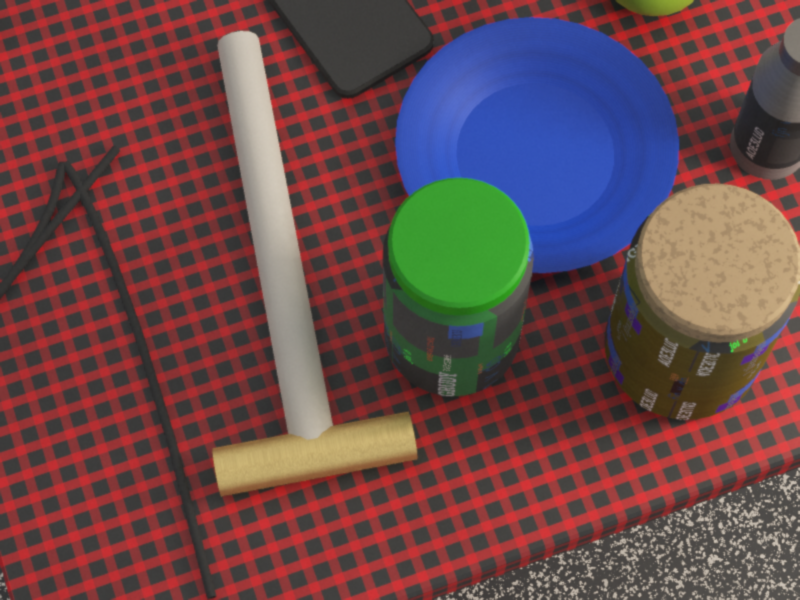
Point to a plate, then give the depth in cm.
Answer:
[545,133], 111.0 cm

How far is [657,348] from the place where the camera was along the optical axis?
0.963m

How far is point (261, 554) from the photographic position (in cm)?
102.2

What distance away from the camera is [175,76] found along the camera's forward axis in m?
1.129

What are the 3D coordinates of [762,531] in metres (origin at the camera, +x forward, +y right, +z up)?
(1.845, 0.359, -0.230)

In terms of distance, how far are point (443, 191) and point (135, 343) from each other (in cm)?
22.5

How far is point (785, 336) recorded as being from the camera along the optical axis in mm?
1068

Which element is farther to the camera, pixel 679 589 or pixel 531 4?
pixel 679 589

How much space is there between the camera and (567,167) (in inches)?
43.39

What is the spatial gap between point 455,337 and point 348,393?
11.8 cm

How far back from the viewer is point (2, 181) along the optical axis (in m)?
1.103

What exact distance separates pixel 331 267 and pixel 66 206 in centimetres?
16.0

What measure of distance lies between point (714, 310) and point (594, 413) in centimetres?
14.5

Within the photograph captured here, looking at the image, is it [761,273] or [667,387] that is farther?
[667,387]

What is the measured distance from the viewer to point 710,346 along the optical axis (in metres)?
0.939

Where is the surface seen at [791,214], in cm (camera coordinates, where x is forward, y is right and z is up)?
(109.6, 23.1, 5.0)

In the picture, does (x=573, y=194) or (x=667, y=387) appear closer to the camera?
(x=667, y=387)

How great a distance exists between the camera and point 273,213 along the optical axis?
1068 mm
